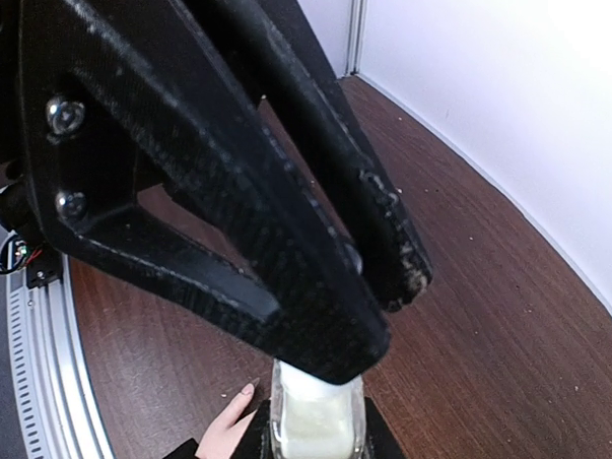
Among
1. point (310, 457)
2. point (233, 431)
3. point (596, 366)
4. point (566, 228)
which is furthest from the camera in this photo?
point (566, 228)

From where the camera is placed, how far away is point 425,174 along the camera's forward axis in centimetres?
56.9

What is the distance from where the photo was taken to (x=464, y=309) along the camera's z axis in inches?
16.39

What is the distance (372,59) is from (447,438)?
776 millimetres

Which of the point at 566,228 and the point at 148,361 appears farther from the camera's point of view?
the point at 566,228

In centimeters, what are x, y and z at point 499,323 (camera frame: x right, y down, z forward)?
(26.1, 12.6, 40.2)

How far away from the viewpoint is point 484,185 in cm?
56.1

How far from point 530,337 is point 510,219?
0.691 ft

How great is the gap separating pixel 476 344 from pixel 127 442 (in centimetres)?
43.8

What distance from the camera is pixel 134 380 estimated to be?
34.9 cm

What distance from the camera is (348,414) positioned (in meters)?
0.07

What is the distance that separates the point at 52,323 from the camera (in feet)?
1.24

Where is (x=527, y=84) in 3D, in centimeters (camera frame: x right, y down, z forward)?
(36.0, -23.6, 44.7)

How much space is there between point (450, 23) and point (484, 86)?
136mm

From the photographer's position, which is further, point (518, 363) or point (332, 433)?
point (518, 363)

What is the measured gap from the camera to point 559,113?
41.6cm

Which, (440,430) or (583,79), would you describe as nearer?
(440,430)

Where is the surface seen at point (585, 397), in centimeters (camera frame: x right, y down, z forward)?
(38.3, 23.0, 32.4)

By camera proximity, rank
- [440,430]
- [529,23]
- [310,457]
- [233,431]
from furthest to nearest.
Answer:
[529,23]
[440,430]
[233,431]
[310,457]

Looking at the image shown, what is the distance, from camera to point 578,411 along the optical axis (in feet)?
1.03

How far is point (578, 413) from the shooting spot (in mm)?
312

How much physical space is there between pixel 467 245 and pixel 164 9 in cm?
51.5

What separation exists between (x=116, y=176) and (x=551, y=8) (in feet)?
1.92
